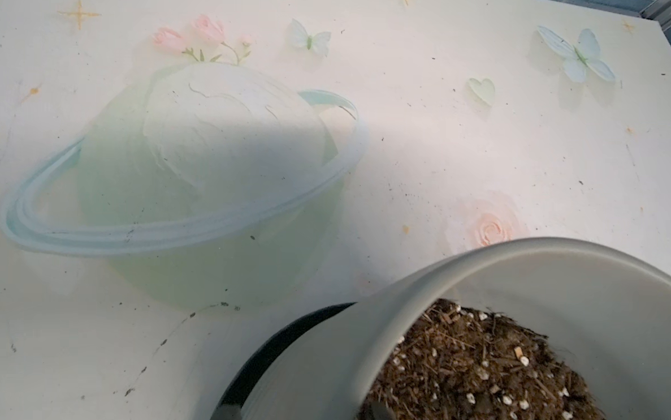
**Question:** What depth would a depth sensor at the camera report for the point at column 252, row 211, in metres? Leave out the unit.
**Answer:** 0.279

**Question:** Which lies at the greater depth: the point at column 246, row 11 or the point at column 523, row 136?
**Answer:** point at column 523, row 136

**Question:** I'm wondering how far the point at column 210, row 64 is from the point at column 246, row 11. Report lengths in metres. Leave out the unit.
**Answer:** 0.072

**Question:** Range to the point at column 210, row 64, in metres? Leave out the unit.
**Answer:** 0.309

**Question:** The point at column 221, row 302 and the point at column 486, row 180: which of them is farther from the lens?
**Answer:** point at column 486, row 180

